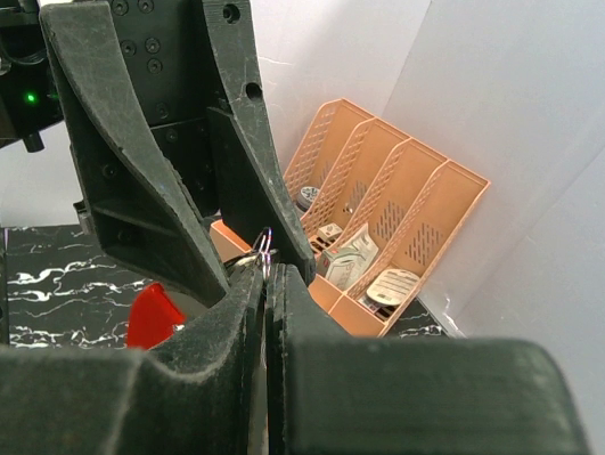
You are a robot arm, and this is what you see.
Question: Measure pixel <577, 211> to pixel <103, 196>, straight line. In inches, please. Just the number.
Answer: 28.2

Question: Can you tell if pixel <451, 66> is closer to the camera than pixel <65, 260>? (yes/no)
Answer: No

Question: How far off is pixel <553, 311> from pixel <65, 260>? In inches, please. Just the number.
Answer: 31.0

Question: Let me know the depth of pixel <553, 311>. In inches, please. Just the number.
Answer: 28.5

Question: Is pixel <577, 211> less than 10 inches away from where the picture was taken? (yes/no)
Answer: No

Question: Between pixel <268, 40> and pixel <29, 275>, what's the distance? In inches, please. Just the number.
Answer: 21.2

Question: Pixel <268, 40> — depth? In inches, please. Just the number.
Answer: 29.8

